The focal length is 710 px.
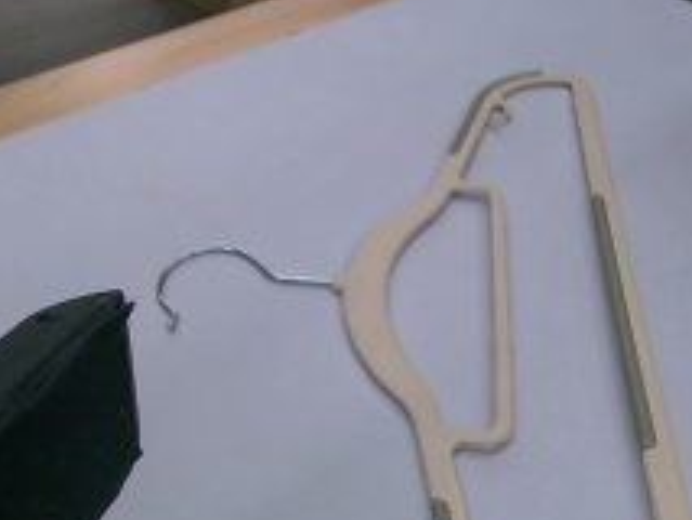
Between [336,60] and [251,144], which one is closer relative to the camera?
[251,144]

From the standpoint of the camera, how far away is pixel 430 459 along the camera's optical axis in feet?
0.815

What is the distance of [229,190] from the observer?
367mm

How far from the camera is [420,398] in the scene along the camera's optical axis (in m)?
0.269

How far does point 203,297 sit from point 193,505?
10.0cm

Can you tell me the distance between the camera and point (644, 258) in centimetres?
33.1

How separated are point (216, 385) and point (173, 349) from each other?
0.027 meters

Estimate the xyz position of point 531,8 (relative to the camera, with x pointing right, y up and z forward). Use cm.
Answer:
(14.1, 19.1, 53.6)

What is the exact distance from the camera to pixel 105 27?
1.840 meters

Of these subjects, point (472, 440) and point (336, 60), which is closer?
point (472, 440)

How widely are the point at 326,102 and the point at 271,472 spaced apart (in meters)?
0.252

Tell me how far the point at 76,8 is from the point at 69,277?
1.840 metres

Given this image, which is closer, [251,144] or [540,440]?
[540,440]

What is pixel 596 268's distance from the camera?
32.6 cm

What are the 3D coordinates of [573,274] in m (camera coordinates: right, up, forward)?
(0.105, -0.007, 0.322)

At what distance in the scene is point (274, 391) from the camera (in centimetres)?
27.4

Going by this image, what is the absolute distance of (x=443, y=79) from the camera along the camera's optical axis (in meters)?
0.454
